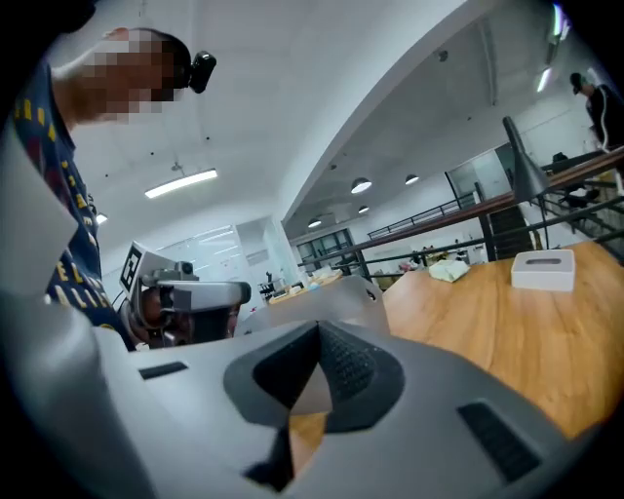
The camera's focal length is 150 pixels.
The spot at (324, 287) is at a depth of 1.5 ft.
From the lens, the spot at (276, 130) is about 7.4 ft away.
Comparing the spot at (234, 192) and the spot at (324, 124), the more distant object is the spot at (234, 192).
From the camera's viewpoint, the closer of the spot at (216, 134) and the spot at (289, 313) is the spot at (289, 313).
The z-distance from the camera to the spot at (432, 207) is 16.4 ft.
